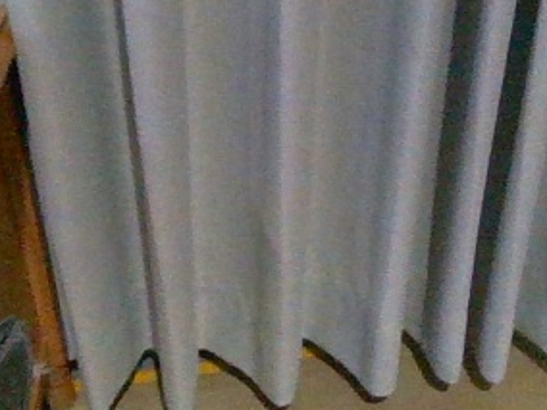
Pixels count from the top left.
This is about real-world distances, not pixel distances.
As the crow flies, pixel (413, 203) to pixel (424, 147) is 2.5 inches.
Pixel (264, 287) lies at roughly 33.2 inches from the camera.
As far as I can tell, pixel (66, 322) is 33.8 inches from the camera.
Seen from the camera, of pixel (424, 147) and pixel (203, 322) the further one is pixel (203, 322).
